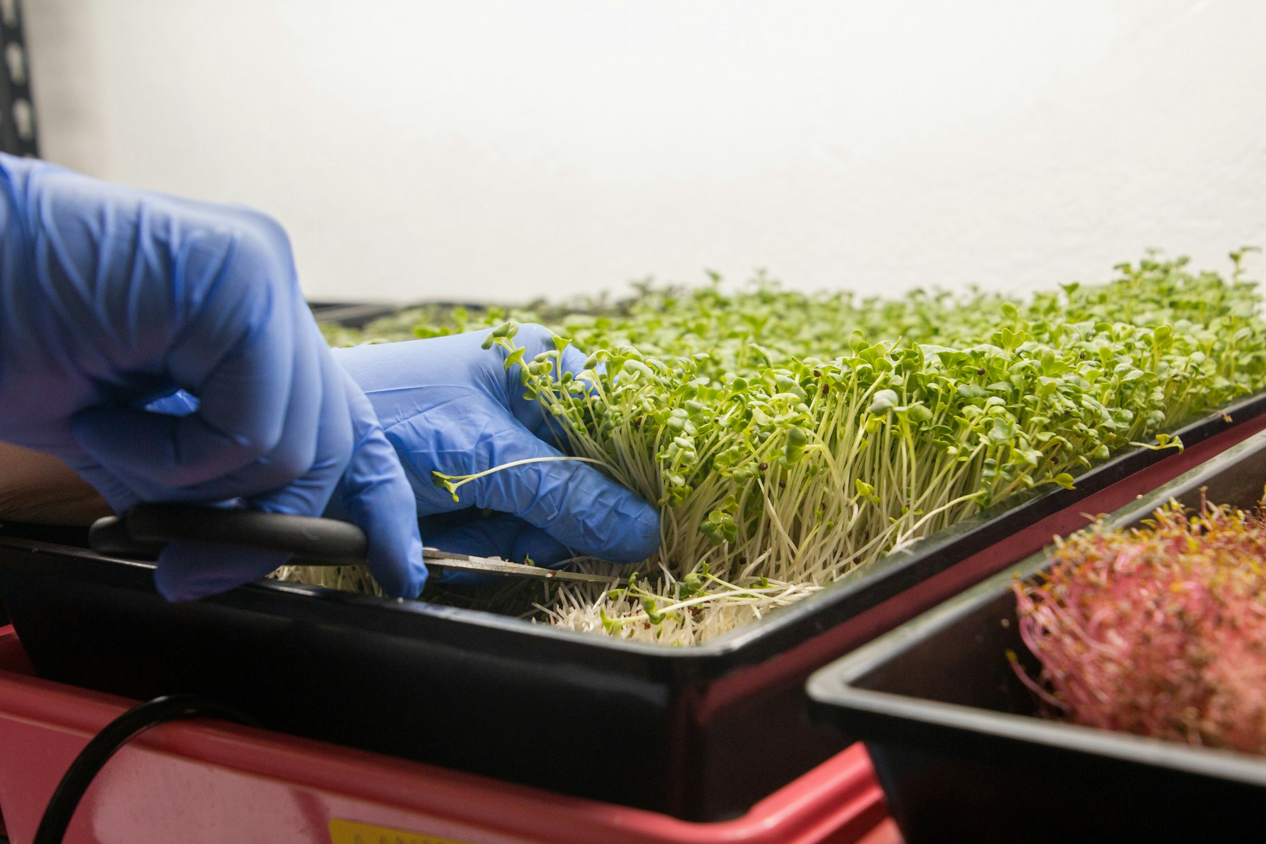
**Question:** Let me know the depth of the metal scissor blade.
**Answer:** It's 37.7 centimeters away.

**Question:** Let me know the depth of the blue nitrile glove at 486,434.
**Answer:** It's 40.6 centimeters away.

**Question:** Let me know the depth of the scissors.
**Answer:** It's 30.3 centimeters away.

**Question:** For a two-finger grasp, how wide is the blue nitrile glove at 486,434?
**Answer:** roughly 9.0 centimeters

